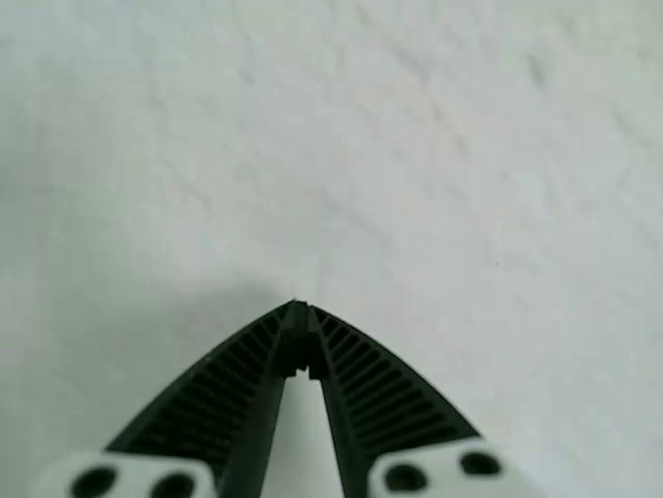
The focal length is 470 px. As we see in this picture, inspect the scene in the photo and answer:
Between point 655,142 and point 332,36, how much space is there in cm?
10.2

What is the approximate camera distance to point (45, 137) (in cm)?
14.9

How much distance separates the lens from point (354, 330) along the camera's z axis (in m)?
0.112

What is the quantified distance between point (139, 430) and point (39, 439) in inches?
3.15

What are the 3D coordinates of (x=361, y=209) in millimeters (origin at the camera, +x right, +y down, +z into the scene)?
(9, -12, 141)

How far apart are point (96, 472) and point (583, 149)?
144 mm

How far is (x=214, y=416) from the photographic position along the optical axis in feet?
0.288

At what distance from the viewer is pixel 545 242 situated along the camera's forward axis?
5.38 inches

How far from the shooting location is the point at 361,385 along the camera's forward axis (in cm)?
9.5

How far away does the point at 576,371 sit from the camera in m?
0.132

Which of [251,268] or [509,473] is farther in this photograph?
[251,268]

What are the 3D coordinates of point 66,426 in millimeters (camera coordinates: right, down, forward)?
(-78, 52, 138)

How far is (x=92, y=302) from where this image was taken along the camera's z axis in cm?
14.2

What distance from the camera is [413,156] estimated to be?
142 mm

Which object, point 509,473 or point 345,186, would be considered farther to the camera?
point 345,186

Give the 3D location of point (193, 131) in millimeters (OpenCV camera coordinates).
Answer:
(-43, -37, 147)

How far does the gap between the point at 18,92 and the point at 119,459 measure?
5.24 inches

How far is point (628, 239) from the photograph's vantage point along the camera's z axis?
5.33 inches

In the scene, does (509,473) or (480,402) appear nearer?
(509,473)

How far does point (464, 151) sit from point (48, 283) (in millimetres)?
133
